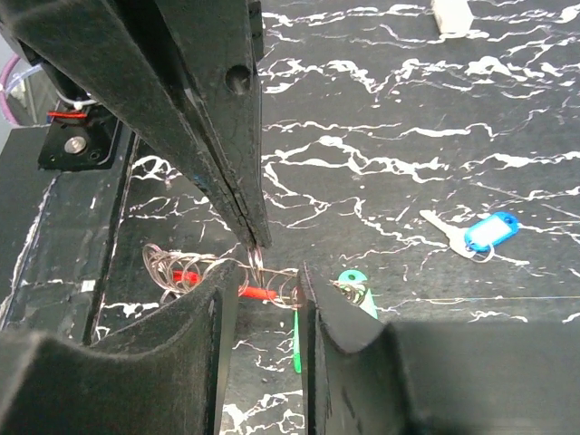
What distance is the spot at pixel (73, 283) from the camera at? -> ~30.6 cm
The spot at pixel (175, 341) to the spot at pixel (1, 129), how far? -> ~43.8 cm
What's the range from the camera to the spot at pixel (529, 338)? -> ~3.3 cm
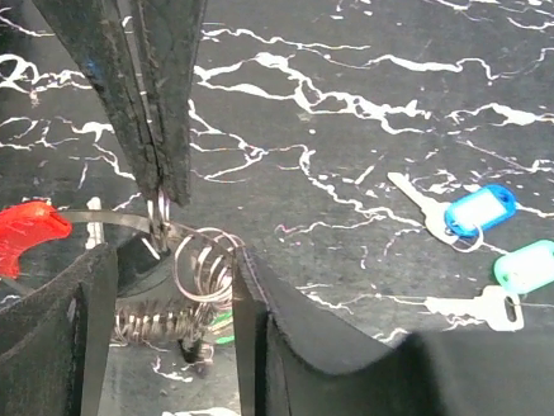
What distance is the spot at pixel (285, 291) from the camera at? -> ~10.7 cm
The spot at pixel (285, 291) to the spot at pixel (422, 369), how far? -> ~7.1 cm
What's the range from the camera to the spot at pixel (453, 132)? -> ~36.4 cm
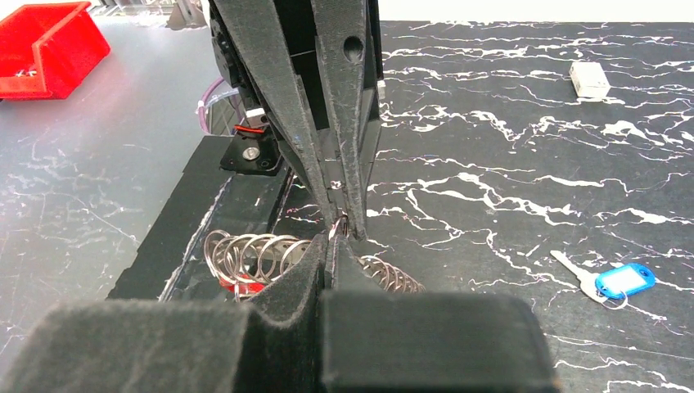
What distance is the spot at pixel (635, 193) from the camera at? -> ~33.9 cm
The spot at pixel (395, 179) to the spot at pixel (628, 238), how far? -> ~21.5 cm
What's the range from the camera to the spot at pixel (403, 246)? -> ~32.4 cm
